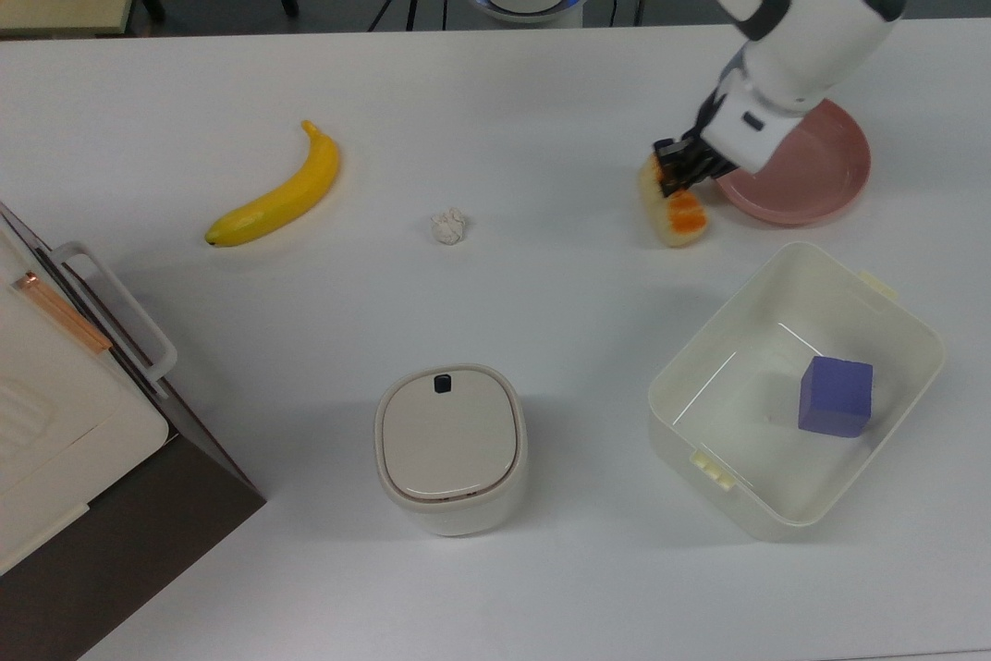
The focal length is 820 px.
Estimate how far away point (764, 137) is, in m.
0.74
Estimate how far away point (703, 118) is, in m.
0.82
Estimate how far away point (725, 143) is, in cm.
74.1
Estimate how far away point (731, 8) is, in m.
0.70
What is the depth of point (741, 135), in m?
0.74
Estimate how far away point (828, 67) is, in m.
0.69
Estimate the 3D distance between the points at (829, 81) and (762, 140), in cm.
7.5
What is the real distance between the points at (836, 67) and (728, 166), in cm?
23.5
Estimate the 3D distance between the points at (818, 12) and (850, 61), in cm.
5.3
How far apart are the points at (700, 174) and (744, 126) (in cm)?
17.3
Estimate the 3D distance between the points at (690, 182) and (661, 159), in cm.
8.7
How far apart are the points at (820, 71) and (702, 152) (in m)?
0.18
